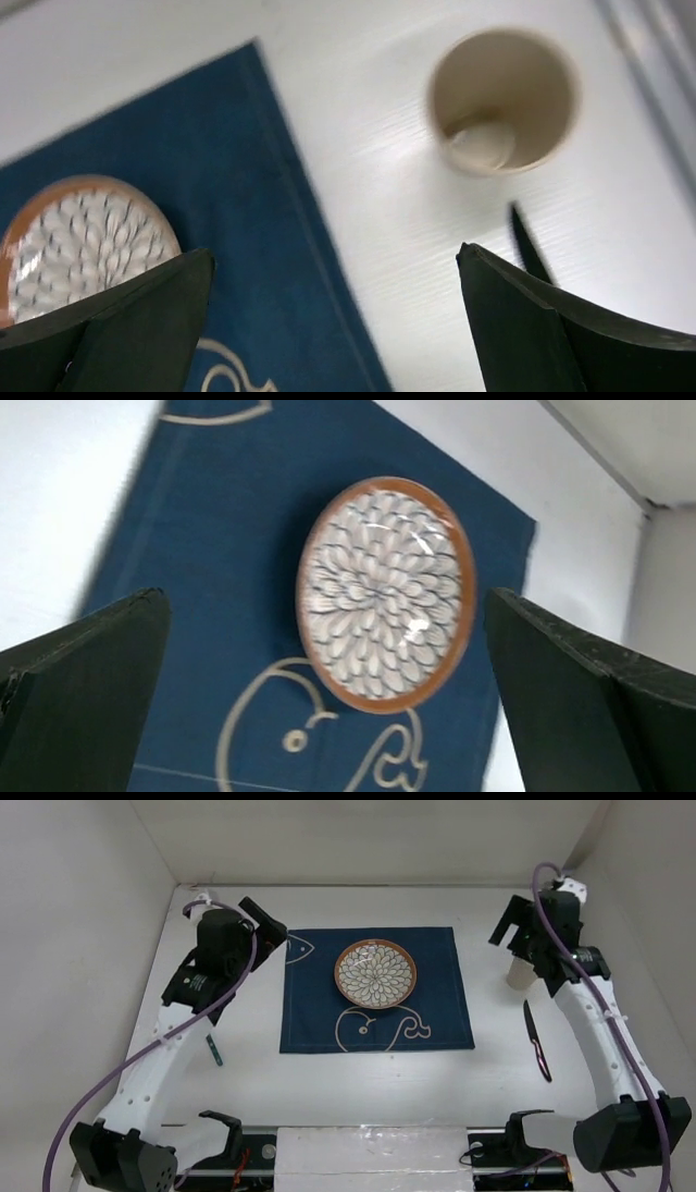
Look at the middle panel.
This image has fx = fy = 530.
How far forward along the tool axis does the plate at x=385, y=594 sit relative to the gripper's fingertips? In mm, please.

189

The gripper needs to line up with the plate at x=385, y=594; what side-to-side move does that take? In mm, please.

44 right

